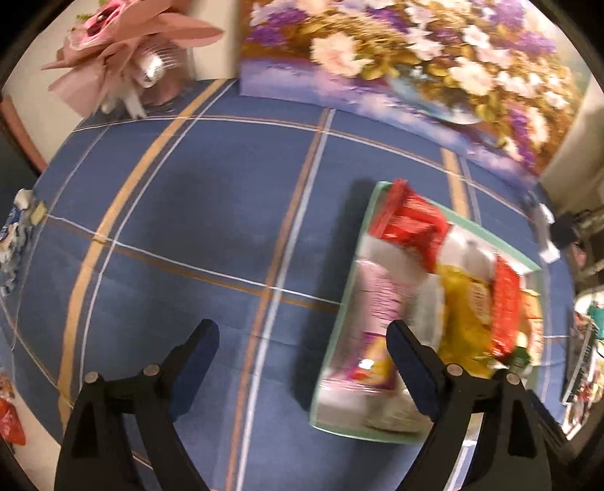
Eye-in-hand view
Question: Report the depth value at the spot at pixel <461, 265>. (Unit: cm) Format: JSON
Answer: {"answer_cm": 22.2}

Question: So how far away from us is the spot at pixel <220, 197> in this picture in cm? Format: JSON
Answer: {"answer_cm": 23.5}

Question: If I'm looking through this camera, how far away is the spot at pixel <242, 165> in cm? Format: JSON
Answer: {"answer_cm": 25.4}

